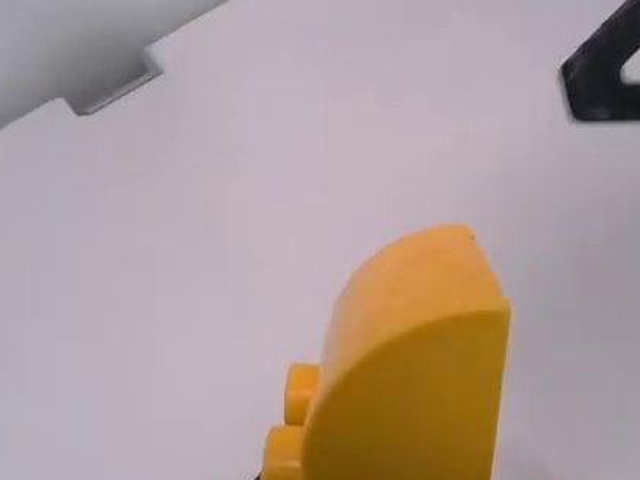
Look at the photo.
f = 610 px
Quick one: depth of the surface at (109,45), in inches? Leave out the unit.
18.1
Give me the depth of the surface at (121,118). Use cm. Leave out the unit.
41.9
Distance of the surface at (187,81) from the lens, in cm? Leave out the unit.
43.0
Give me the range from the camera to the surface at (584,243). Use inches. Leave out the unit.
13.0
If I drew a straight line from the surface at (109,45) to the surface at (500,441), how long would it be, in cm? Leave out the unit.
38.1
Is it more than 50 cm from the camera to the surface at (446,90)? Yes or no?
no
